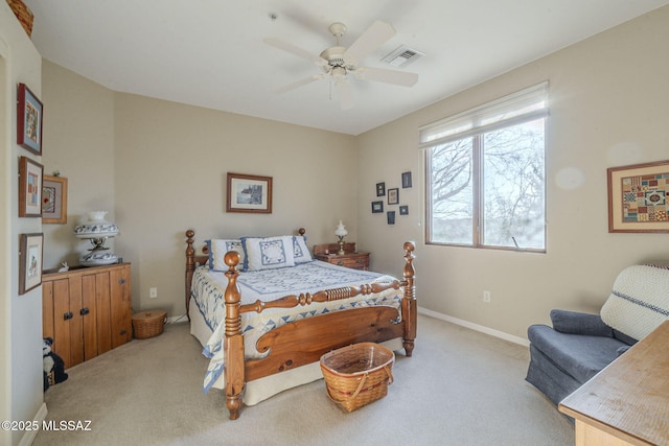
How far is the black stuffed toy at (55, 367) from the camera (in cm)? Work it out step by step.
Endpoints: (44, 337), (45, 391)
Real size: about 39.8 cm
Size in the image = sqrt((45 - 44)^2 + (391 - 337)^2) = 54 px
Focal length: about 300 px
Depth = focal length * real size / size in the image = 300 * 39.8 / 54 = 221.1 cm
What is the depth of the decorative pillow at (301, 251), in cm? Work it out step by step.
Endpoints: (298, 235), (304, 263)
Real size: about 37.0 cm
Size in the image = sqrt((304 - 298)^2 + (263 - 235)^2) = 29 px
Depth = focal length * real size / size in the image = 300 * 37.0 / 29 = 382.8 cm
